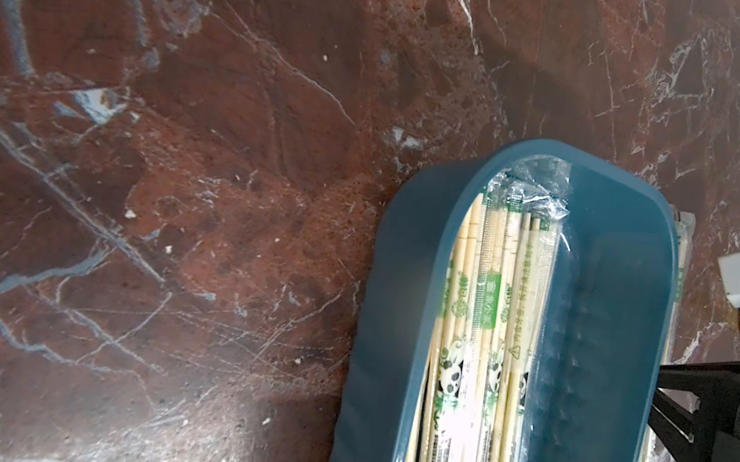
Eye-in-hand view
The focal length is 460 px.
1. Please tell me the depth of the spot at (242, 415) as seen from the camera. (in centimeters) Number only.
19.1
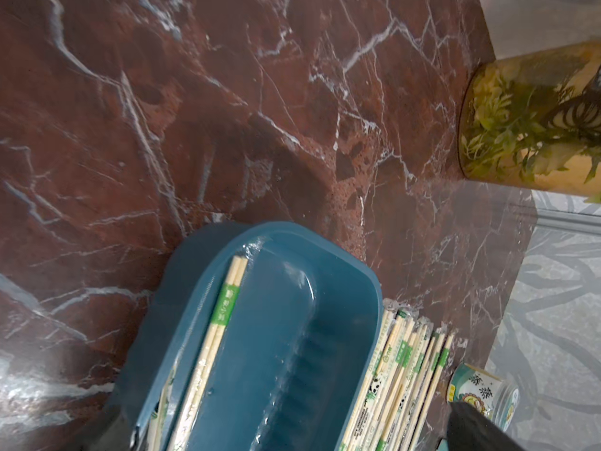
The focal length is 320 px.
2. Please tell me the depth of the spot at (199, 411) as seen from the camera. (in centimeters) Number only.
22.4
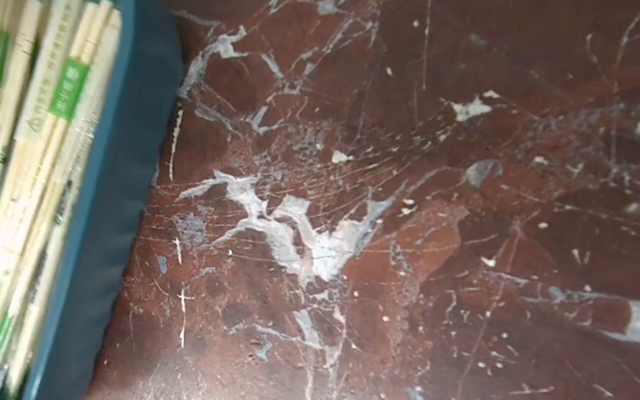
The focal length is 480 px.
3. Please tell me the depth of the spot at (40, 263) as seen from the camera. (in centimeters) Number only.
22.5
